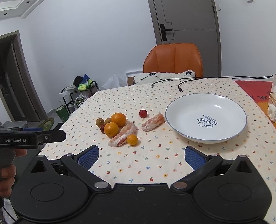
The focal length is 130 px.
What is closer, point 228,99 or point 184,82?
point 228,99

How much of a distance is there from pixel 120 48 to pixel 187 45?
111.8 centimetres

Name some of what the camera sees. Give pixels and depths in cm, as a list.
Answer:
- plate (205,118): 32.8 cm

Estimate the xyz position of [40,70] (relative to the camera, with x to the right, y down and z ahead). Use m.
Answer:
(-1.936, -0.839, 2.056)

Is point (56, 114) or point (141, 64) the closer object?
point (141, 64)

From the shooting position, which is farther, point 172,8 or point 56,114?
point 56,114

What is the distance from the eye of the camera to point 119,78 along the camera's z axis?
71.10 inches

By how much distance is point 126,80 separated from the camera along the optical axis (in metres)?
1.92

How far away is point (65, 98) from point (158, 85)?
2043 millimetres

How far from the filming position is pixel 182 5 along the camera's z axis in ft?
4.13

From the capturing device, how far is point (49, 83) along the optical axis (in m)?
2.19

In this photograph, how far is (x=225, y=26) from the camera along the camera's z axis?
1.11m

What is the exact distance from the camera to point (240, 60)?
3.310ft

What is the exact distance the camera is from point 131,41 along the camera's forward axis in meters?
1.65

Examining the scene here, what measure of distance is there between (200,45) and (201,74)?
102.9 cm

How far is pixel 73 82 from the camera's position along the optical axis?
1997 millimetres

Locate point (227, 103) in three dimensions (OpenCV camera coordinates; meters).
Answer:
(0.252, -0.024, 0.320)

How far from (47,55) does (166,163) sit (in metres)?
2.62
